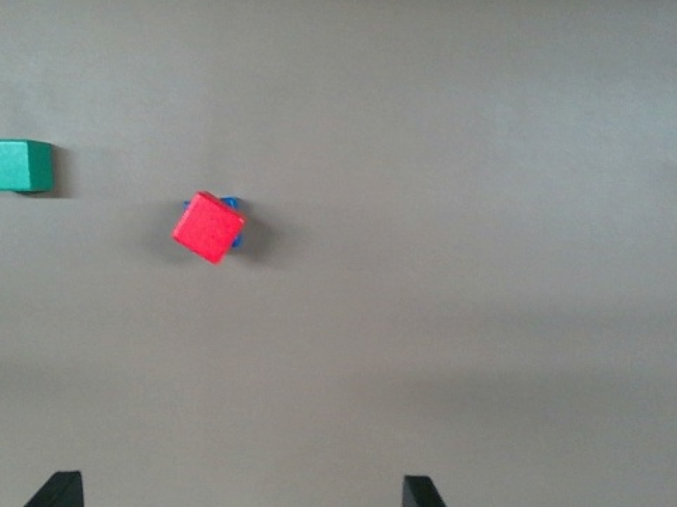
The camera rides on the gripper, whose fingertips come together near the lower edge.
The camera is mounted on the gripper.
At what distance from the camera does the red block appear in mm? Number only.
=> 490
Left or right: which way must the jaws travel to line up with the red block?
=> left
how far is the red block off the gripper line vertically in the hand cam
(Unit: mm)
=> up: 81
